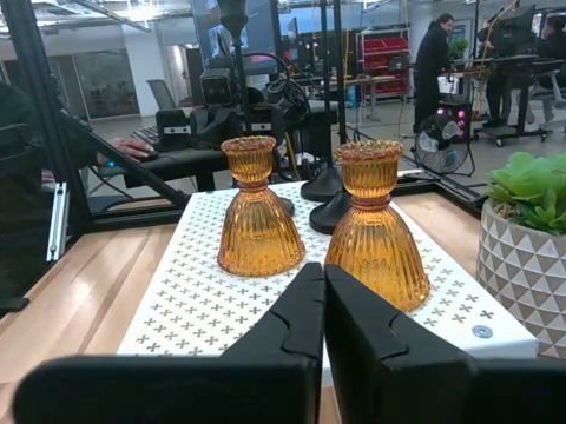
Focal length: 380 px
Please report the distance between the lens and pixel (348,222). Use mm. 233 millimetres
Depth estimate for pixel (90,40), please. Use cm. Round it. 441 centimetres
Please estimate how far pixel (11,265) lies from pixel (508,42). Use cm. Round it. 552 centimetres
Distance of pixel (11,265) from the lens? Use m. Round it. 0.80 metres
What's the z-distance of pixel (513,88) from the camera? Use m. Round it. 4.72 metres
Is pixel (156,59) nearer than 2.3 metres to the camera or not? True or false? false
